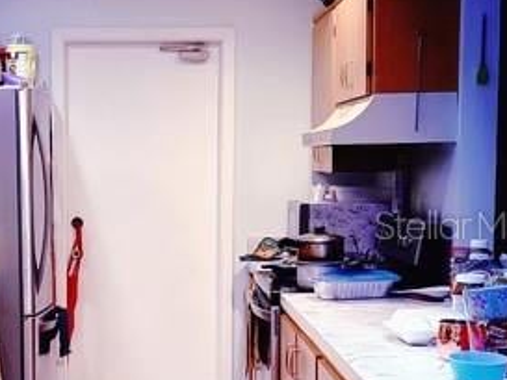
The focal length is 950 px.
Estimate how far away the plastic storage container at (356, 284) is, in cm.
322.9
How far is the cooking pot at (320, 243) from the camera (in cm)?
356.2
